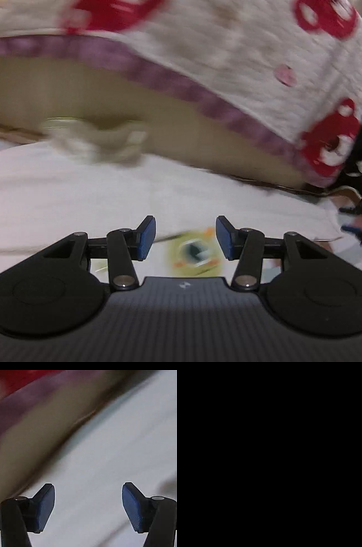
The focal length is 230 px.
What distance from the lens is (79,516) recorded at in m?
0.302

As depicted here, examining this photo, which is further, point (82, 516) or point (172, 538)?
point (82, 516)

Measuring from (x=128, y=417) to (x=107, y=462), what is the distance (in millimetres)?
69

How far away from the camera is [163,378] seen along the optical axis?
30.0 cm

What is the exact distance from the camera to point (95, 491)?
0.304 metres

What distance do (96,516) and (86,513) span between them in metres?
0.017

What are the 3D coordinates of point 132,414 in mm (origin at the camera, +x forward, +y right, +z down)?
(313, 61, -60)

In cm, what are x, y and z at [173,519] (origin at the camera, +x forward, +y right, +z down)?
(8.3, 3.2, 2.4)

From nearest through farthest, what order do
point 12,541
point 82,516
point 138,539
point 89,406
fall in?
point 12,541, point 138,539, point 82,516, point 89,406

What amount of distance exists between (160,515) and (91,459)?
0.245 metres

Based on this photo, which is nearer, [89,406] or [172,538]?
[172,538]

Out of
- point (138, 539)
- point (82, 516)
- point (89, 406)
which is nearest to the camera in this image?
point (138, 539)

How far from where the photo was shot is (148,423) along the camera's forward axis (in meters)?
0.290

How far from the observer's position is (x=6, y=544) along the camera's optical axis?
6.6 centimetres

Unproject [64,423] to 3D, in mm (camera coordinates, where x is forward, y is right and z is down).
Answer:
(379, -40, -57)

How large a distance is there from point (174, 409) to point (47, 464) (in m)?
0.219

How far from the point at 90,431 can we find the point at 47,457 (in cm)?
9.2

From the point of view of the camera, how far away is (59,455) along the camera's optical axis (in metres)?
0.374

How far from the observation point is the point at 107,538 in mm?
265

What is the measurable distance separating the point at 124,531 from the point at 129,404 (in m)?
0.174

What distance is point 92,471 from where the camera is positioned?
31.9 centimetres

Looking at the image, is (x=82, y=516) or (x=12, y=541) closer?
(x=12, y=541)

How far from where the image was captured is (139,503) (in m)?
0.108
